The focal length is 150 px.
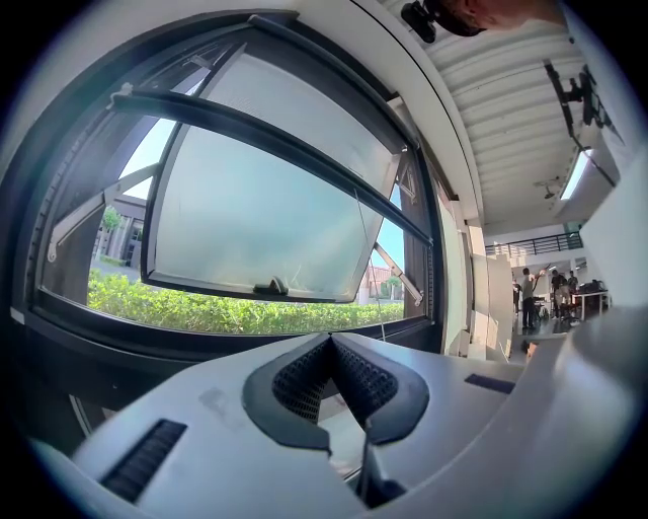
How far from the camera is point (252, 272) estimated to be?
0.468 metres

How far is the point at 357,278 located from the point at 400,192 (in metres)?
0.446

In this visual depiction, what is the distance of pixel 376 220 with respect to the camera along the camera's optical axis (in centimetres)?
68.1

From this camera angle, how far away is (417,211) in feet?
1.767

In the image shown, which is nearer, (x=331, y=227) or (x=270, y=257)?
(x=270, y=257)

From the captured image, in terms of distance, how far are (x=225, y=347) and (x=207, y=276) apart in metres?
0.373

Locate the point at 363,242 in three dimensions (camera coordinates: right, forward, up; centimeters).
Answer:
(17.1, 69.1, 7.2)

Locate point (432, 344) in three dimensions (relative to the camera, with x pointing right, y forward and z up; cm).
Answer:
(35.5, 41.3, -28.8)

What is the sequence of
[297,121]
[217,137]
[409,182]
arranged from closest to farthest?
[217,137], [297,121], [409,182]

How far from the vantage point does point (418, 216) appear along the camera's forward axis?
0.533 meters

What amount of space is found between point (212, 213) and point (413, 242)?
0.690 m

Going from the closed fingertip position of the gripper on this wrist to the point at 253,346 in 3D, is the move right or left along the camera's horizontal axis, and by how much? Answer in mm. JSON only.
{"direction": "left", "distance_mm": 87}

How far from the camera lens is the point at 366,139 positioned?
0.555 metres

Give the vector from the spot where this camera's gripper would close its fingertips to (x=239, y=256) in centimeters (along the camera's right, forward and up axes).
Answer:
(-27.8, 32.6, 5.8)

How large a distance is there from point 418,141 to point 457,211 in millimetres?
1742

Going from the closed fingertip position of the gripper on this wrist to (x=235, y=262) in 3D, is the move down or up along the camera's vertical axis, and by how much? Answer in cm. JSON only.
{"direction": "up", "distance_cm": 4.2}

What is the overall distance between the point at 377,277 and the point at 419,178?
0.461m

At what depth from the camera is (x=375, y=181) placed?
63.9cm

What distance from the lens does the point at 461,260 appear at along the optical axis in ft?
4.962

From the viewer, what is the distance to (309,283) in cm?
59.2

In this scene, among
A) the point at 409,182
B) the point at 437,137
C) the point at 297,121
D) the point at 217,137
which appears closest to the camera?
the point at 217,137

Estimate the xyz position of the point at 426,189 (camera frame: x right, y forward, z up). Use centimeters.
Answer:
(40.9, 53.2, 28.4)

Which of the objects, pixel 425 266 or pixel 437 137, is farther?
pixel 437 137

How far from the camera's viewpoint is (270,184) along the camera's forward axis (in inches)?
16.99

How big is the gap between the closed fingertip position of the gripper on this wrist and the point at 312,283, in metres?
0.496

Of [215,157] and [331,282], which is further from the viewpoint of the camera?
[331,282]

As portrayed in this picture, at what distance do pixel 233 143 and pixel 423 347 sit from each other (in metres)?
0.845
